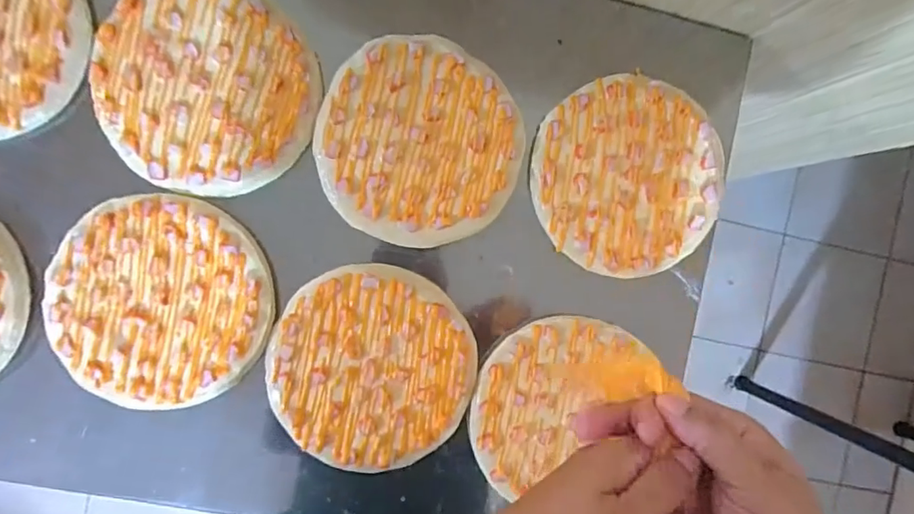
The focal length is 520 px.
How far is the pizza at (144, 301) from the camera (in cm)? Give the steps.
Edge pixels: (41, 301), (276, 301)
Physical size ≈ 22.3 cm
Size in pixels = 276 - 41 = 235 px
Depth = focal length × physical size / size in pixels = 520 × 22.3 / 235 = 49.3 cm
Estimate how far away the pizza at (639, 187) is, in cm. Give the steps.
Edge pixels: (626, 73), (626, 279)
Physical size ≈ 21.1 cm
Size in pixels = 279 - 73 = 206 px
Depth = focal length × physical size / size in pixels = 520 × 21.1 / 206 = 53.3 cm
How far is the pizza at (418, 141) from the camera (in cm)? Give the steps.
Edge pixels: (418, 34), (418, 249)
Physical size ≈ 21.0 cm
Size in pixels = 249 - 34 = 215 px
Depth = focal length × physical size / size in pixels = 520 × 21.0 / 215 = 50.8 cm
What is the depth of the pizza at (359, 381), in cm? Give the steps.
Edge pixels: (265, 368), (477, 368)
Physical size ≈ 20.8 cm
Size in pixels = 477 - 265 = 212 px
Depth = focal length × physical size / size in pixels = 520 × 20.8 / 212 = 51.0 cm
